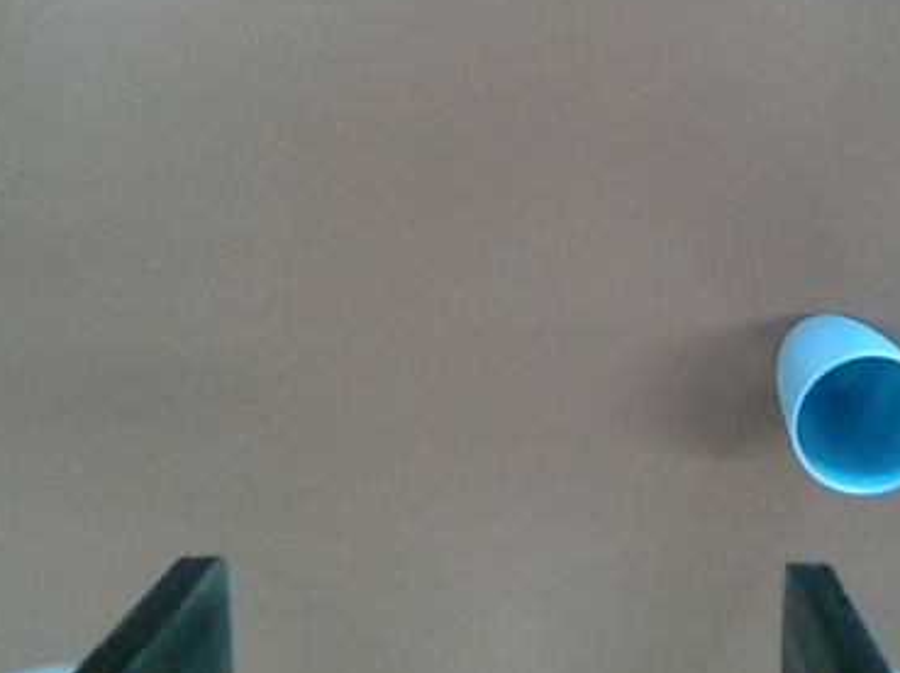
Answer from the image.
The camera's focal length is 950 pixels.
Input: How far apart sideways are the gripper tips and the cup, and in what direction?
A. right by 18 cm B. left by 18 cm
Output: A.
Input: Report the distance the cup lies ahead of the fingertips along the gripper's heading.
A. 19 cm B. 38 cm
Output: B.
